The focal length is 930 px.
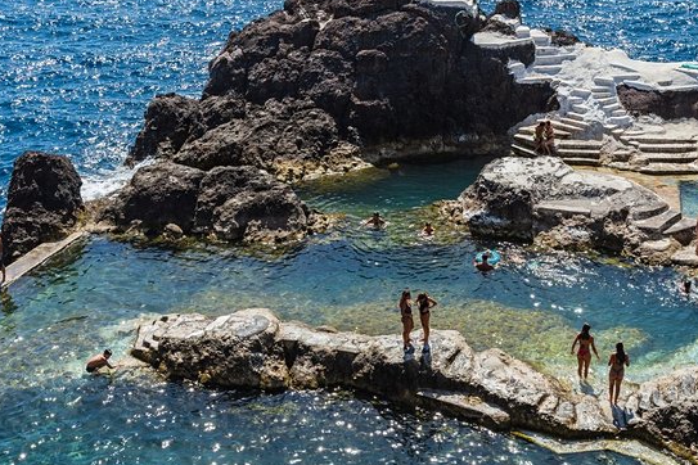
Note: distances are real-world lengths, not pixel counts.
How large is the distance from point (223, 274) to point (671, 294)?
54.0ft

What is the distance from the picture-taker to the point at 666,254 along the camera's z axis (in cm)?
3421

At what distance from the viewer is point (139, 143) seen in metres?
48.4

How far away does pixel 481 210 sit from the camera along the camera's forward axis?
3793 cm

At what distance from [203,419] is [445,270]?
11538 mm

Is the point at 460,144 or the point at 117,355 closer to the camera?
the point at 117,355

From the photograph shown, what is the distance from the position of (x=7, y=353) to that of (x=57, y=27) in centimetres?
4789

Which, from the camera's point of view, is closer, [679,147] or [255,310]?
[255,310]

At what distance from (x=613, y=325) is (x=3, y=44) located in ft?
180

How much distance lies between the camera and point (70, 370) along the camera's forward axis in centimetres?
3006

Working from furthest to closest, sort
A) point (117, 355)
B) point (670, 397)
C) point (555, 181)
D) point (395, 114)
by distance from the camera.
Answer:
point (395, 114) → point (555, 181) → point (117, 355) → point (670, 397)

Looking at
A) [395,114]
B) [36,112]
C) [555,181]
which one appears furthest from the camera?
[36,112]

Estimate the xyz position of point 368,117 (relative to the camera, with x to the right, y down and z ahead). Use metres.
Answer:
(0.96, -5.70, 46.19)

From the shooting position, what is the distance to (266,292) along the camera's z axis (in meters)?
34.0

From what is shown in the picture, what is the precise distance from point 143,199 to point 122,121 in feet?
55.6

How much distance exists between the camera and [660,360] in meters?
28.3

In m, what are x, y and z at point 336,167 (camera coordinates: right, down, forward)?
(-0.61, -3.13, 44.96)

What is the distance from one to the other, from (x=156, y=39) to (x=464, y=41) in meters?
31.2

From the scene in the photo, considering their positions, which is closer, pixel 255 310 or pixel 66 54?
pixel 255 310

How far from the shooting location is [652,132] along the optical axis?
42777 mm

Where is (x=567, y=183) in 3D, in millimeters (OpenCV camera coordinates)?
(8968, -2032, 38026)

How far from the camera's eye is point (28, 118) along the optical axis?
5728cm

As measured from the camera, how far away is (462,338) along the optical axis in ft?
94.2
